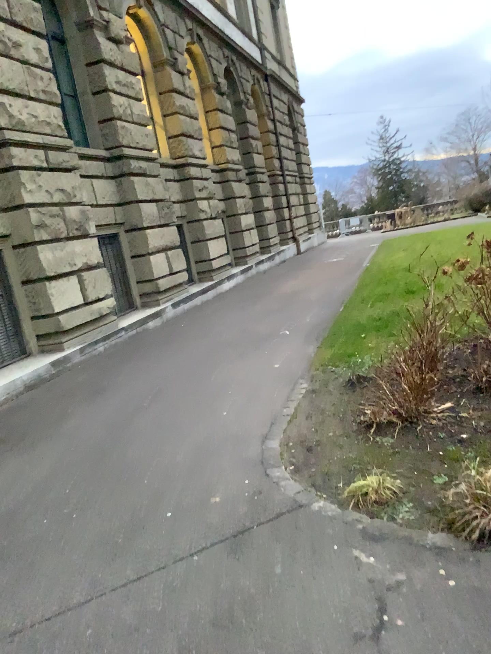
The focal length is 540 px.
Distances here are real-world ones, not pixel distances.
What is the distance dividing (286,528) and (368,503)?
46 centimetres

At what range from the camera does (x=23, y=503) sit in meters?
3.56

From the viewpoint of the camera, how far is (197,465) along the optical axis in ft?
12.2

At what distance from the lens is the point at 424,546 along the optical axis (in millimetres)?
2408

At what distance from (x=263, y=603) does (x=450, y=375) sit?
2.29 metres

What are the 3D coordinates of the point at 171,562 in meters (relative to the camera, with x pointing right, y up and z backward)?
(-0.35, -1.17, -2.63)

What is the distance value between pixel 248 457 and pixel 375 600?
1663 millimetres

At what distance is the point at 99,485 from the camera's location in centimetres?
365

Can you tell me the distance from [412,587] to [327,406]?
226 cm

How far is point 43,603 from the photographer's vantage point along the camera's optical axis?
2479mm

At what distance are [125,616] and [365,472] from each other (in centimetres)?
153

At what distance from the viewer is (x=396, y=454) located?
3309 millimetres

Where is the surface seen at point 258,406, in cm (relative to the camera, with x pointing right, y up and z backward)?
(12, -75, -475)

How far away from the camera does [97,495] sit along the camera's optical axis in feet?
11.5

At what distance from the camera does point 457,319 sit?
4254 millimetres

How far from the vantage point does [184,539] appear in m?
2.81

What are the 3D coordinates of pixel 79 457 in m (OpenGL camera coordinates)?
(-1.27, -1.06, -4.20)
